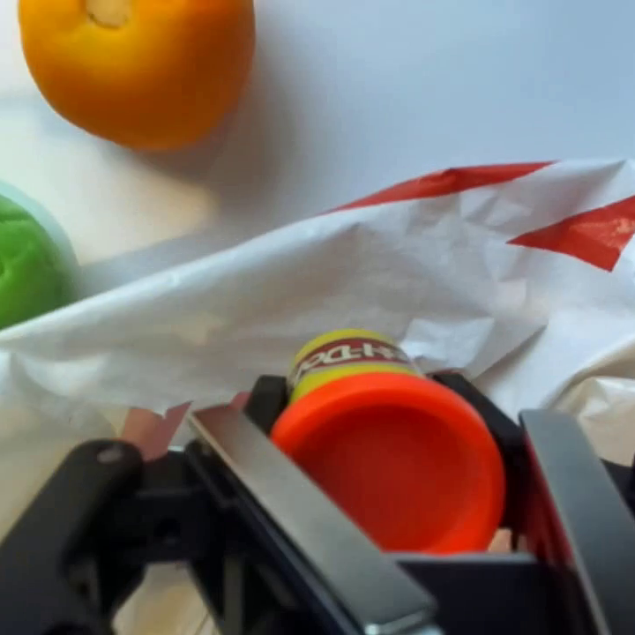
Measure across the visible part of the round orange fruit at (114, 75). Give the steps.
True span ~ 7.0 cm
Edges: (32, 75), (249, 75)
Apparent span = 249 - 32 = 217 px
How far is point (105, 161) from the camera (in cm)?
25.4
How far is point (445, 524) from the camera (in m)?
0.118
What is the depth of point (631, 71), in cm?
22.7
